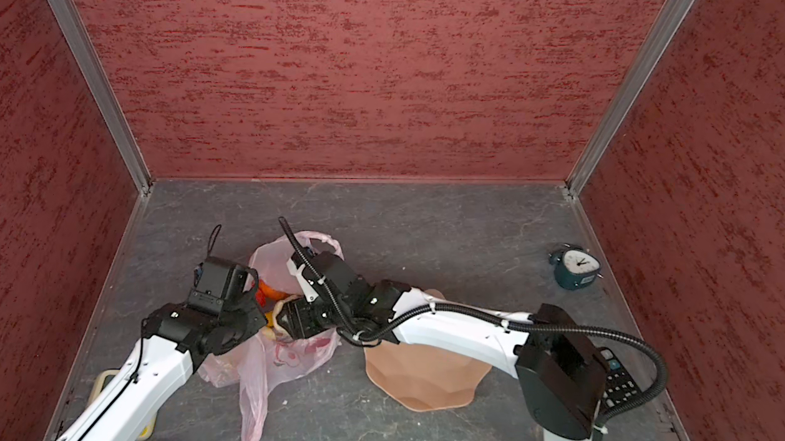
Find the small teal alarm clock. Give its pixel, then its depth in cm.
(576, 267), 101.8 cm
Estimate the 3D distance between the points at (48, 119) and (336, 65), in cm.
58.4
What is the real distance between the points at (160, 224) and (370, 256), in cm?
54.1
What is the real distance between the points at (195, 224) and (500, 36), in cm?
83.4
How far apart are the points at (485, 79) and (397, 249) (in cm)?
44.1
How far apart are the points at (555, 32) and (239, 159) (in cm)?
80.8
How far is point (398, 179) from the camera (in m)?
1.279
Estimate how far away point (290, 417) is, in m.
0.851
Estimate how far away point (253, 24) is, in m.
0.928
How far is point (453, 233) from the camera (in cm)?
113.2
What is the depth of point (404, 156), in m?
1.208
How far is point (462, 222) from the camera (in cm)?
115.5
